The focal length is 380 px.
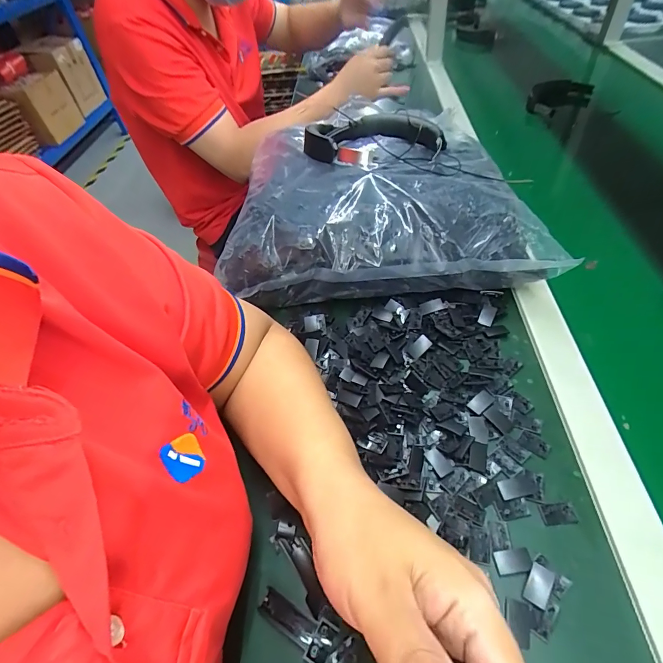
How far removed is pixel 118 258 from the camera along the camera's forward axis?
20.3cm

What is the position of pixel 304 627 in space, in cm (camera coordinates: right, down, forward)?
(-1.9, 21.1, 27.2)

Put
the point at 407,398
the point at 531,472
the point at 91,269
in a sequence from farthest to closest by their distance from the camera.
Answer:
the point at 407,398, the point at 531,472, the point at 91,269

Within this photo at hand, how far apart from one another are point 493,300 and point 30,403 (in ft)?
1.42

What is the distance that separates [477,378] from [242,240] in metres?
0.29

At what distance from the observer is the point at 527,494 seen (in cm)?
31.5

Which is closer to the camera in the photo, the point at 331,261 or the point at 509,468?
the point at 509,468

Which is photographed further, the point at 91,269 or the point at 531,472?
the point at 531,472

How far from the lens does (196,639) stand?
0.19 metres

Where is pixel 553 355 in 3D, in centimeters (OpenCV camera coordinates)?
(23.3, 2.5, 40.1)

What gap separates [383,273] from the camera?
428 millimetres

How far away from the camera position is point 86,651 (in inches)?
6.28

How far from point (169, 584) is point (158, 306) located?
0.473ft

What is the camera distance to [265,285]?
0.44 meters

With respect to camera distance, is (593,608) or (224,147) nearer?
(593,608)

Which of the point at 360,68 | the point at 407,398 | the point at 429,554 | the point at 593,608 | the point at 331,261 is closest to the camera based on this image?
the point at 429,554

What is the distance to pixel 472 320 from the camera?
432 millimetres

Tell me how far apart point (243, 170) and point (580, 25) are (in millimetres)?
1235

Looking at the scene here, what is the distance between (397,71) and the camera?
111.4cm

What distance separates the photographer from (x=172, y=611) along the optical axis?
7.45 inches

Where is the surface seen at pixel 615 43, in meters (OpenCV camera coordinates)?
(0.771, -0.783, 1.038)

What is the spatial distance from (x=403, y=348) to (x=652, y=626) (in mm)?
280

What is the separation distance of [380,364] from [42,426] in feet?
1.00
